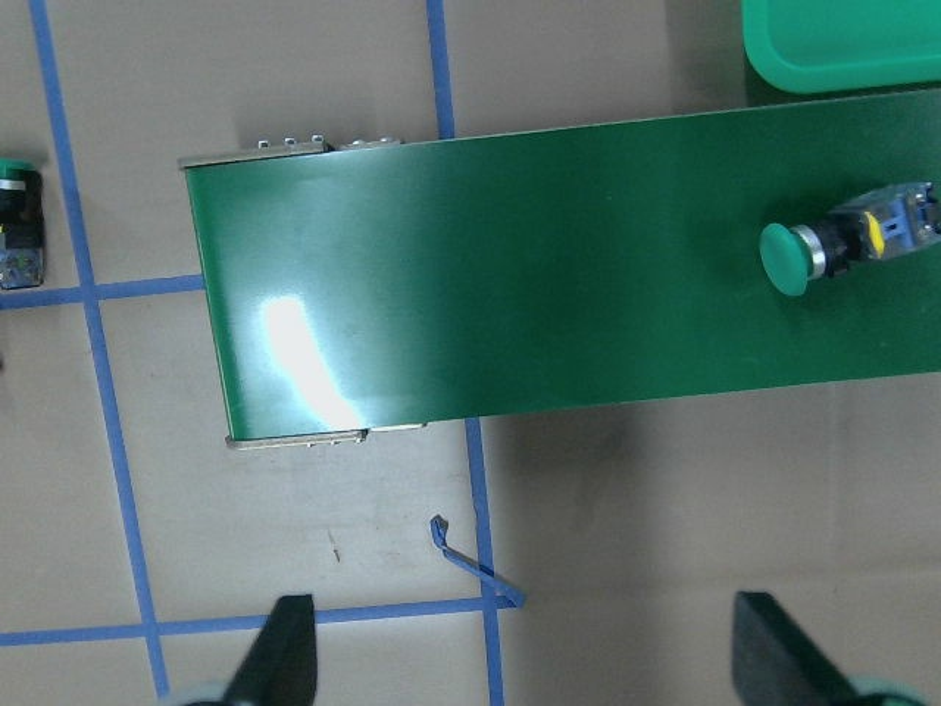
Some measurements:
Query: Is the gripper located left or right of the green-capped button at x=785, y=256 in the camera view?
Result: left
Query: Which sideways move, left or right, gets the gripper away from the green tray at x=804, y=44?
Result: left
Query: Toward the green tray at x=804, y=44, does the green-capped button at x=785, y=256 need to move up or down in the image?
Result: up
